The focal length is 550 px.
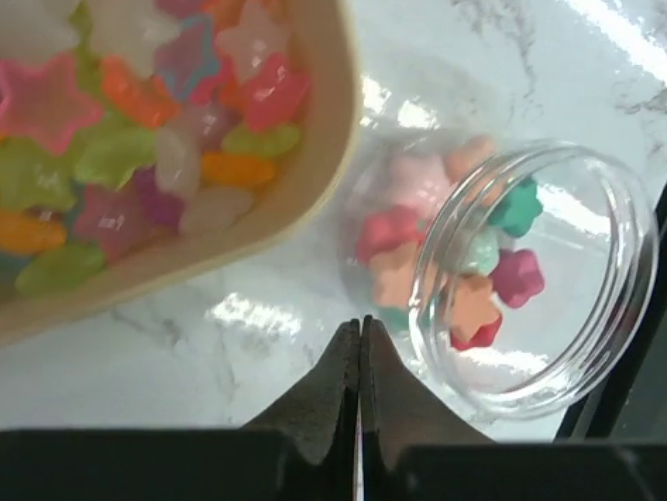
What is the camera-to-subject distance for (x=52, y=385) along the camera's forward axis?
0.167 metres

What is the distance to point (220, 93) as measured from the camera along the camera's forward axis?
15.0 cm

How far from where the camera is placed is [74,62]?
0.130 meters

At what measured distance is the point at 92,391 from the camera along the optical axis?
0.172 m

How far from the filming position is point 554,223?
0.234 metres

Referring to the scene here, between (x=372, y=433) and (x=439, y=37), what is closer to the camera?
(x=372, y=433)

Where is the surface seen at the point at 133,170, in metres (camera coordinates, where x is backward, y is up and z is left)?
(-0.143, 0.020, 0.050)

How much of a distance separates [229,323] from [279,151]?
62mm

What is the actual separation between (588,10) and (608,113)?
4.3 centimetres

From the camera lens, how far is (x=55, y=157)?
135 mm

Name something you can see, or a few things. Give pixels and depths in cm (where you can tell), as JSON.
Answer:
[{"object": "candies", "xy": [48, 107], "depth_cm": 13.1}, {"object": "small clear jar", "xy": [570, 376]}, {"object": "tan tray", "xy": [341, 65]}]

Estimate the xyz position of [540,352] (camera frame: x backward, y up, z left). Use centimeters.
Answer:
(-25.0, -4.7, -9.6)

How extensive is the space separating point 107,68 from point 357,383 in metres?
0.095

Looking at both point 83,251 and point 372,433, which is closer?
point 372,433

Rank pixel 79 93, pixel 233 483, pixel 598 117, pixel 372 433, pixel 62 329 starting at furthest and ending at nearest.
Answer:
1. pixel 598 117
2. pixel 62 329
3. pixel 79 93
4. pixel 372 433
5. pixel 233 483

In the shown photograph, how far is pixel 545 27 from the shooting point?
0.680 feet

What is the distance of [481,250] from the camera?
19.6 cm

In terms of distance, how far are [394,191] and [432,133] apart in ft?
0.101
